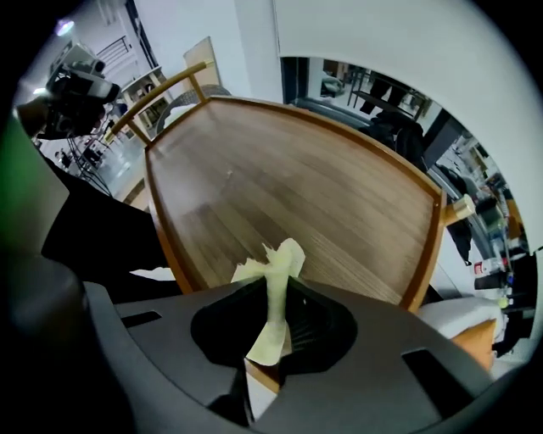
<question>For this image, is the camera closer to the cloth near (284, 255) or not, when compared with the shelf near (297, 187)? (yes/no)</question>
<answer>Yes</answer>
<question>How far from the camera would you say the point at (334, 144) is?</question>
<answer>6.7 in</answer>
<question>Under 3.2 in from the camera, the point at (299, 228)? (yes/no)</question>
<answer>No</answer>
<question>For this image, determine the depth of the point at (260, 100).</question>
<answer>9.3 in</answer>
<question>the camera and the point at (351, 182) more than 2.3 in apart? (yes/no)</question>
<answer>Yes</answer>
<question>Depth reading at the point at (389, 265)?</question>
<answer>4.2 in</answer>
